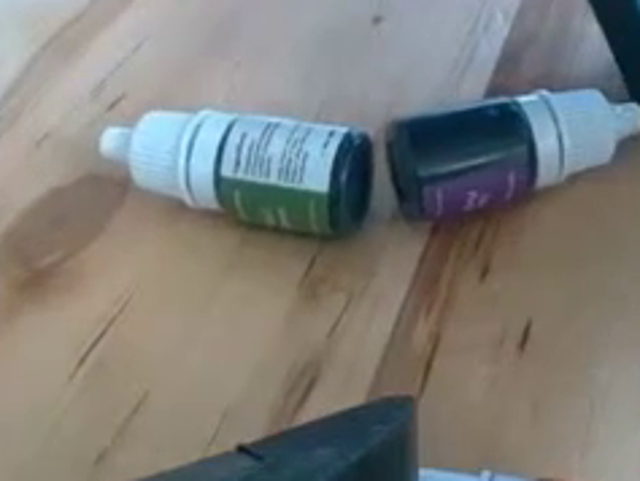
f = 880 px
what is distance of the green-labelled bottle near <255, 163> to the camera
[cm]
15.4 cm
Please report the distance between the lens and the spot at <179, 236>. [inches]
6.6 in
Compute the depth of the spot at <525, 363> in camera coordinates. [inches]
5.5 in
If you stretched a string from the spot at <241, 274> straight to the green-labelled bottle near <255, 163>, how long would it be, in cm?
2.0 cm
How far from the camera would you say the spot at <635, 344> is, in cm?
14.0 cm
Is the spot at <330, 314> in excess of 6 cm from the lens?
yes
